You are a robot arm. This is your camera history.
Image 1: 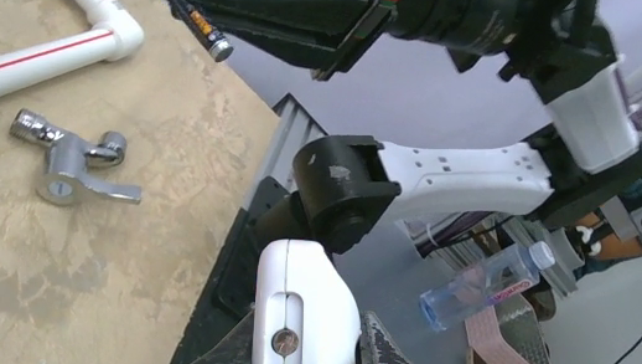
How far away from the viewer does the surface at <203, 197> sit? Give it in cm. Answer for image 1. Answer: 50.6 centimeters from the camera.
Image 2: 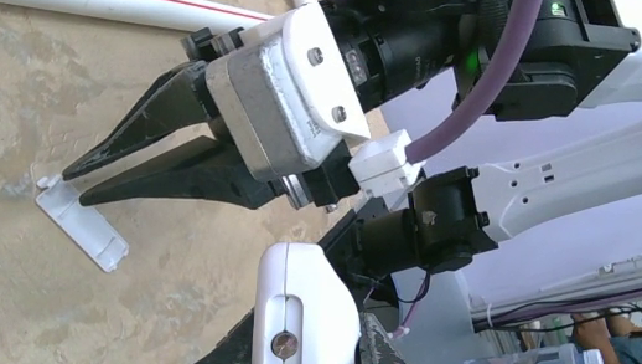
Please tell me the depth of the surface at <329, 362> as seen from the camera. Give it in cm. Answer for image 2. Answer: That's 10.5 centimeters.
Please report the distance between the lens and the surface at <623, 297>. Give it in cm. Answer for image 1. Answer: Roughly 252.5 centimeters from the viewpoint.
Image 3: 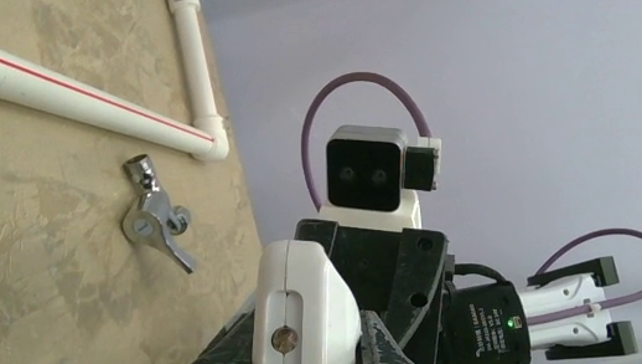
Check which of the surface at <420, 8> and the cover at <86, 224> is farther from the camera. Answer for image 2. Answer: That would be the cover at <86, 224>.
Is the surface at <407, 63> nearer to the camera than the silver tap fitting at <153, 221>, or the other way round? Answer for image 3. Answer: I'd say the silver tap fitting at <153, 221>.
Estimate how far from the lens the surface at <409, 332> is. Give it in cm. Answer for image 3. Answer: The surface at <409, 332> sits about 22.1 centimeters away.
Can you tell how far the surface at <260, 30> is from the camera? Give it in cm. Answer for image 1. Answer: It's 24.8 centimeters away.
